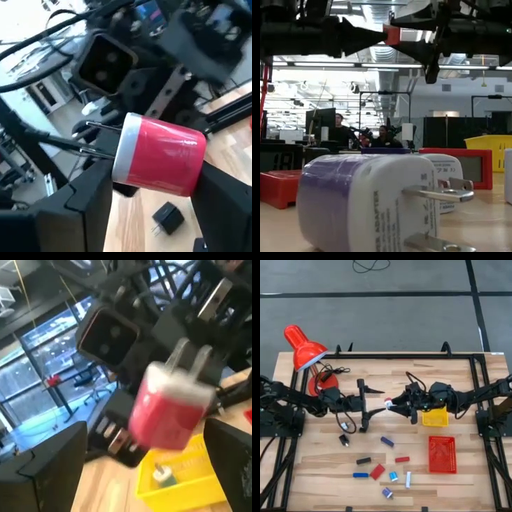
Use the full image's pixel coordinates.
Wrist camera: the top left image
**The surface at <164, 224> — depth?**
roughly 35.7 cm

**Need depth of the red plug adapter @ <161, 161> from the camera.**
roughly 8.7 cm

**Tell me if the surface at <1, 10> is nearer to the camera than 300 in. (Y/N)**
Y

